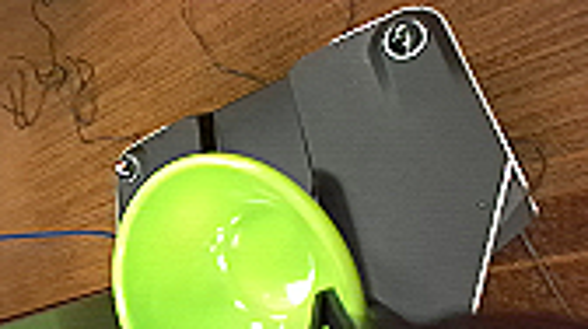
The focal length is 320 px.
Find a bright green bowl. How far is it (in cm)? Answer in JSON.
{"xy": [236, 250], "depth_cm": 15.9}
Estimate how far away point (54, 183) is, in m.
1.126
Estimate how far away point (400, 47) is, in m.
0.427
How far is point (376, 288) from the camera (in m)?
0.385
